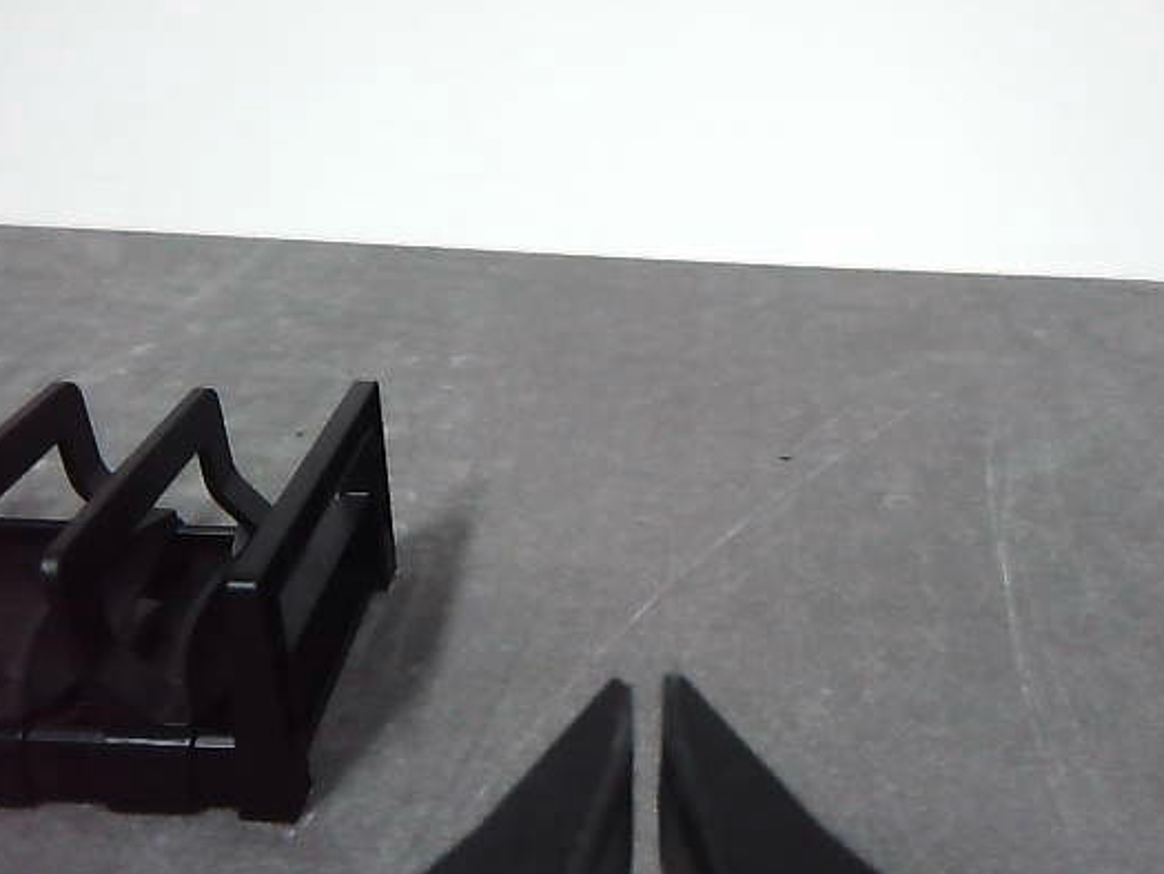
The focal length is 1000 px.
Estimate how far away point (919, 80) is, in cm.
63.7
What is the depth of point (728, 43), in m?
0.629
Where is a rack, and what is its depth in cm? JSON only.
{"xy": [251, 611], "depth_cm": 23.3}
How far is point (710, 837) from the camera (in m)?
0.084
